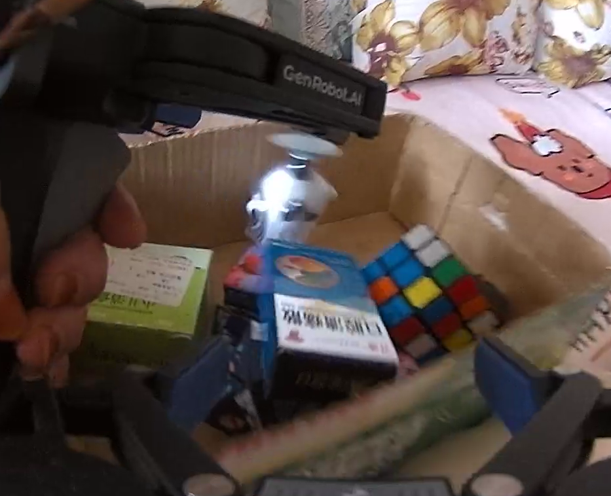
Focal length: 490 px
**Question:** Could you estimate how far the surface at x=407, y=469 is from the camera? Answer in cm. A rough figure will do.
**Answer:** 22 centimetres

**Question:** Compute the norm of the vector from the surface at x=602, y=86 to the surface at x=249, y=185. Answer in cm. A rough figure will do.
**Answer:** 115 centimetres

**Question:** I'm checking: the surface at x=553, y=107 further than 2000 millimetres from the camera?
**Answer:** no

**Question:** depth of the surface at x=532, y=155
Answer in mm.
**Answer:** 696 millimetres

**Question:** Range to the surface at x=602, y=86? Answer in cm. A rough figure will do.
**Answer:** 105 centimetres

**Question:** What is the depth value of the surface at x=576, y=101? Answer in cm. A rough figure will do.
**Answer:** 92 centimetres

